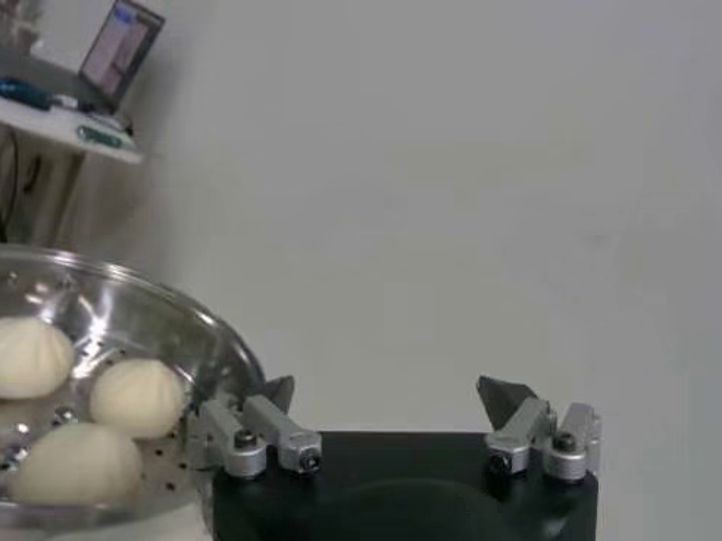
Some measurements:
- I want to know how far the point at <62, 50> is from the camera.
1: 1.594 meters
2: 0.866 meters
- 1
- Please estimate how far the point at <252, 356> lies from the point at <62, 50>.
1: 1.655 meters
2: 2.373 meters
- 1
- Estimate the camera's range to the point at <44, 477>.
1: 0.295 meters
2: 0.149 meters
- 1
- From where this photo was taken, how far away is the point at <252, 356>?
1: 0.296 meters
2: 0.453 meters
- 2
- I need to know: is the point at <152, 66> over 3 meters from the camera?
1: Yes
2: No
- 2
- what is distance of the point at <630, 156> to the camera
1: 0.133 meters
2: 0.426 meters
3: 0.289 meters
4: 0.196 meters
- 2
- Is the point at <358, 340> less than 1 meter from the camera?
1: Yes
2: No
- 1
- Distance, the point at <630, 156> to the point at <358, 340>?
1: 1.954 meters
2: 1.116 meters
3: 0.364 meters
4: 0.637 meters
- 3
